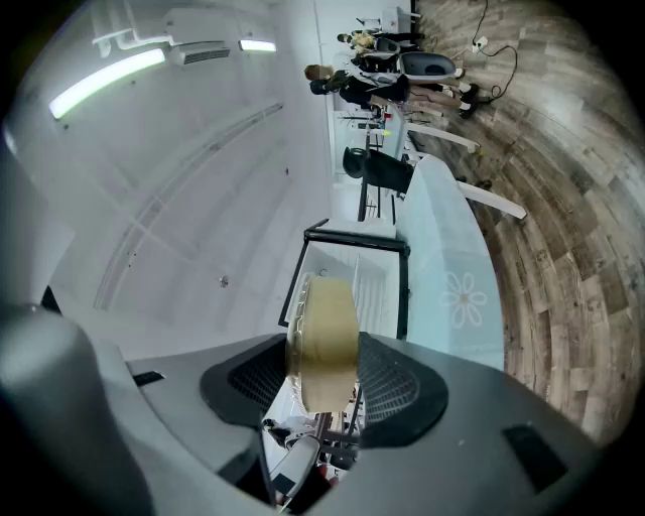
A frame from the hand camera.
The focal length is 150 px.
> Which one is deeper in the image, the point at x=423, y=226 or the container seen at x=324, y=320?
The point at x=423, y=226 is farther.
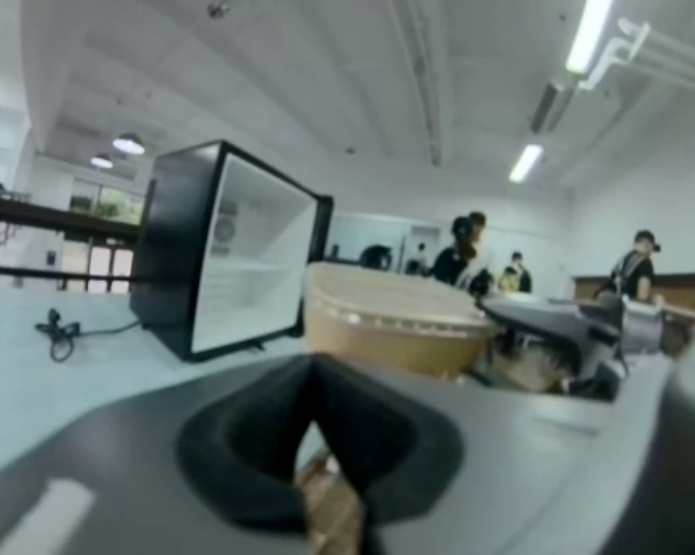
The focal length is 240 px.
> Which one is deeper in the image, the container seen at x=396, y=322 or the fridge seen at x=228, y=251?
The fridge is farther.
